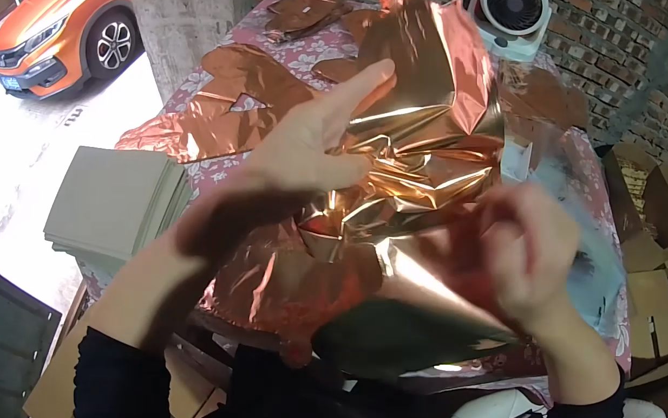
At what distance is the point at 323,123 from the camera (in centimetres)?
22.5

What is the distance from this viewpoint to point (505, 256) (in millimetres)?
173

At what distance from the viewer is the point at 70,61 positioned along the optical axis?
1838 millimetres

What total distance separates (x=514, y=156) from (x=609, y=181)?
0.90 metres

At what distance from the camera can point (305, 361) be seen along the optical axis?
39.1cm

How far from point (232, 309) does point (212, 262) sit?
0.616 ft

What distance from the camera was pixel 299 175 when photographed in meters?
0.21

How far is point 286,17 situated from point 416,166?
83.4 centimetres

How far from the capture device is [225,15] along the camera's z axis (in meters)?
0.97

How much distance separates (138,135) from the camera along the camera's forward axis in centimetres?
56.2

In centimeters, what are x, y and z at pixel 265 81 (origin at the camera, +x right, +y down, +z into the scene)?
(-14.7, -26.8, 66.3)

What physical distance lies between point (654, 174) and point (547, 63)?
907 millimetres

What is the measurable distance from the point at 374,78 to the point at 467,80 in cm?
7.8

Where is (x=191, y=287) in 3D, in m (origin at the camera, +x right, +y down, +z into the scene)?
(-0.118, 0.066, 0.255)

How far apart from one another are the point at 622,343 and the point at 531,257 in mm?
479

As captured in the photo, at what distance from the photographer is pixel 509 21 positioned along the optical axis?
0.73 m

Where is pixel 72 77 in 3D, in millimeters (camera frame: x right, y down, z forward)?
(-2158, -1028, 1935)

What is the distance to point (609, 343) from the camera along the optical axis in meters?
0.38
